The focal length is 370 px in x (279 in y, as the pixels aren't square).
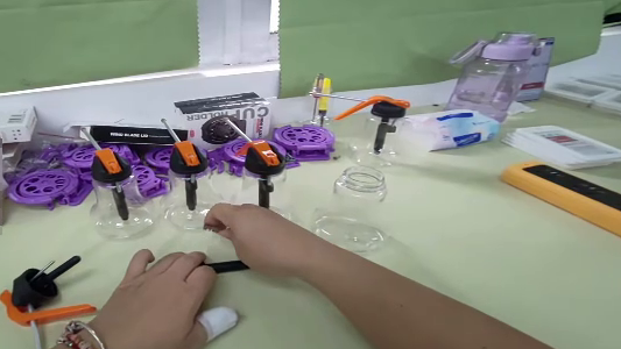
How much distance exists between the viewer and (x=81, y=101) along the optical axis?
0.51m

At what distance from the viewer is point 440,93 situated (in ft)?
3.01

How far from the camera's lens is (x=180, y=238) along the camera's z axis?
1.411 ft

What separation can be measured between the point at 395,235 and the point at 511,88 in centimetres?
48.2

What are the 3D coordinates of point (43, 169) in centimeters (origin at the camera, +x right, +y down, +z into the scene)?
(-39.2, -0.2, 47.4)

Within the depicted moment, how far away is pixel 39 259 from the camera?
1.226 feet

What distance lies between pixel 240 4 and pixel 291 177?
39.7cm

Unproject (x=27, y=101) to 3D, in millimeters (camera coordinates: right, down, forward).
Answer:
(-419, -143, 456)

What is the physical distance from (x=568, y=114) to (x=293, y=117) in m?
0.52

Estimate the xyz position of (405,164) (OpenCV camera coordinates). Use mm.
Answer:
(134, -24, 650)

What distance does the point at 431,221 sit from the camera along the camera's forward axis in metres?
0.51

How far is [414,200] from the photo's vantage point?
1.804 ft

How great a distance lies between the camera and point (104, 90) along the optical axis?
0.52 metres

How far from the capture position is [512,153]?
699 millimetres

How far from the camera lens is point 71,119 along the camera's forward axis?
521mm

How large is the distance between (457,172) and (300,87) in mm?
295
